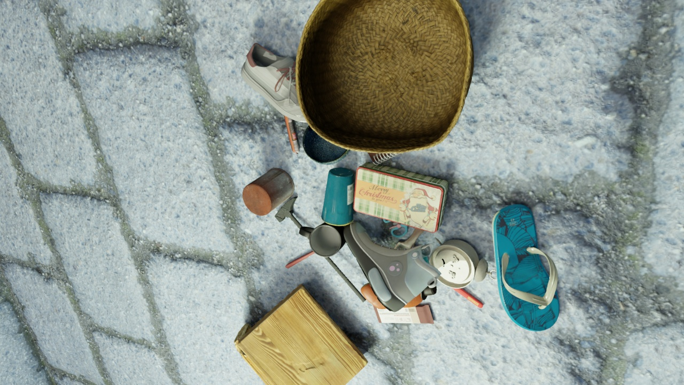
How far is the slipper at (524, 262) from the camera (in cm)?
99.9
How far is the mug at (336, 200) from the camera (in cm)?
115.5
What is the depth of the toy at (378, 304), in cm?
116.8
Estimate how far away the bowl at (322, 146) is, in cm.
110.4
